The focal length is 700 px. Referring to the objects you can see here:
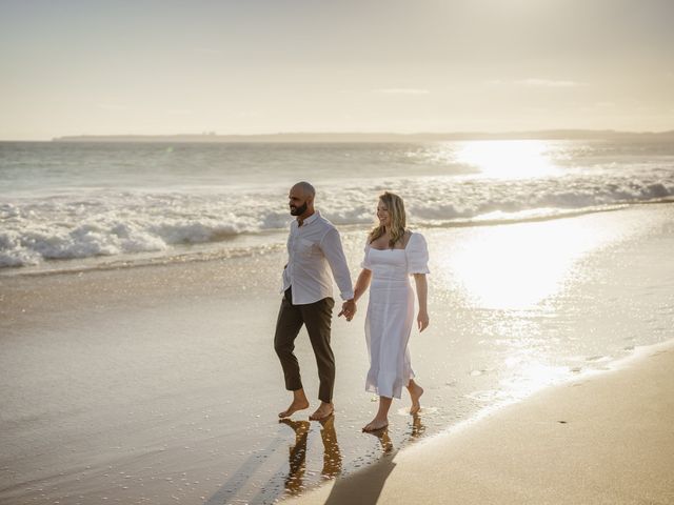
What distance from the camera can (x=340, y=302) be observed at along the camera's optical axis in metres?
9.18

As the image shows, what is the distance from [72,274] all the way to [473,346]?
7474 mm

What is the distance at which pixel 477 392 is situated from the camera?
18.5 ft

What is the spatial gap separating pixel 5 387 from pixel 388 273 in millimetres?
3549

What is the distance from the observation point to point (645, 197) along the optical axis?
25.7 meters

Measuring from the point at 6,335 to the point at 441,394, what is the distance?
5008 millimetres

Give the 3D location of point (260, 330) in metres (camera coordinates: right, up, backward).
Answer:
(-0.85, -0.88, -7.78)

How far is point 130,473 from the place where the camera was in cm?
433

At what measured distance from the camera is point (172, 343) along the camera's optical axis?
7.33 meters

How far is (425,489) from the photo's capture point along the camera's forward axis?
4.01 meters

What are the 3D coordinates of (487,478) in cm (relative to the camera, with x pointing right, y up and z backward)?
(88, -133, -409)

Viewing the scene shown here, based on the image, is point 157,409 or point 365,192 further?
point 365,192

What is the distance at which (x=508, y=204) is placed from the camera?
74.1ft

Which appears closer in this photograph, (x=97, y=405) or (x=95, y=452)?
(x=95, y=452)

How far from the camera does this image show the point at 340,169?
158ft

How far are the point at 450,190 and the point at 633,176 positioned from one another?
11794 mm

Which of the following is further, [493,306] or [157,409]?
[493,306]

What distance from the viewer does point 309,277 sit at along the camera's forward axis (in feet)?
17.4

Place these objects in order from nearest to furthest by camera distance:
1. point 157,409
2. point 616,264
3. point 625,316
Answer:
point 157,409
point 625,316
point 616,264

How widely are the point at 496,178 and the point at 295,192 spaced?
30722mm

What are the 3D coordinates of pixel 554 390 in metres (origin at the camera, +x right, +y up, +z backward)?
(1.73, -1.10, -5.54)

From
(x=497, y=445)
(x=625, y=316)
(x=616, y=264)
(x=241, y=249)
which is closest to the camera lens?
(x=497, y=445)

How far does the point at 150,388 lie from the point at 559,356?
3732mm
